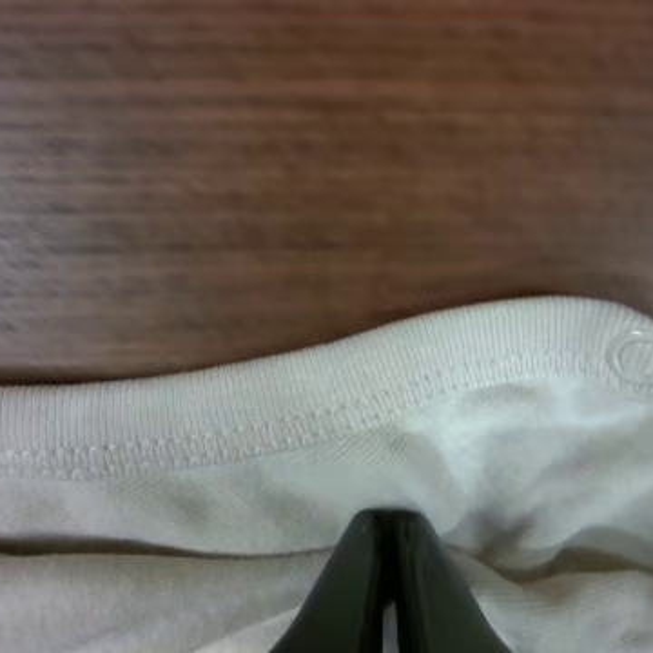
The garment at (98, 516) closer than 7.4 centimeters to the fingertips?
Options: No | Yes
Yes
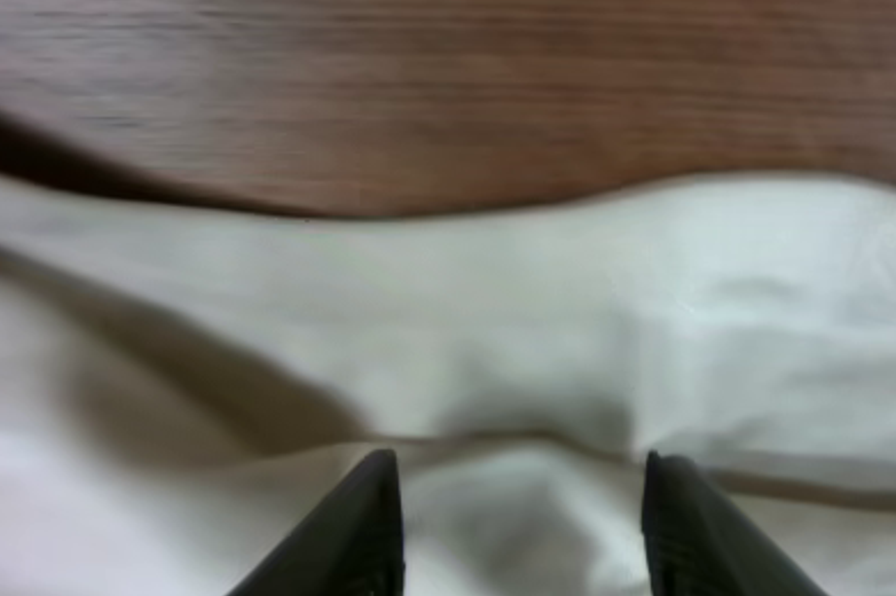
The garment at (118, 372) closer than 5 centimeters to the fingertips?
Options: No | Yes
No
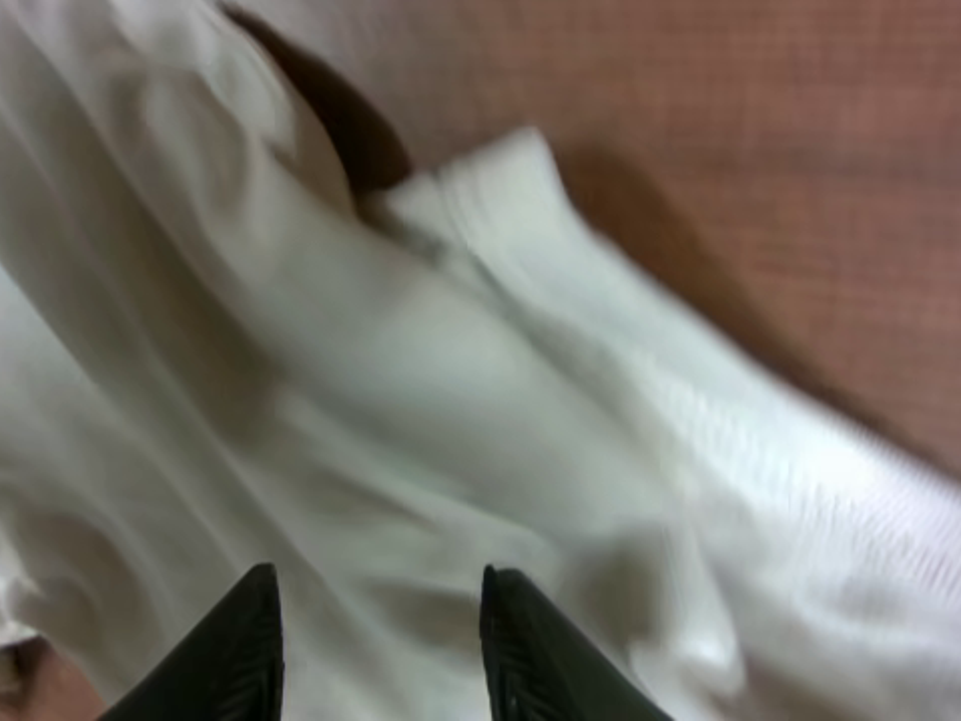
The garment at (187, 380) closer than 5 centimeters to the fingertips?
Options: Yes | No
No
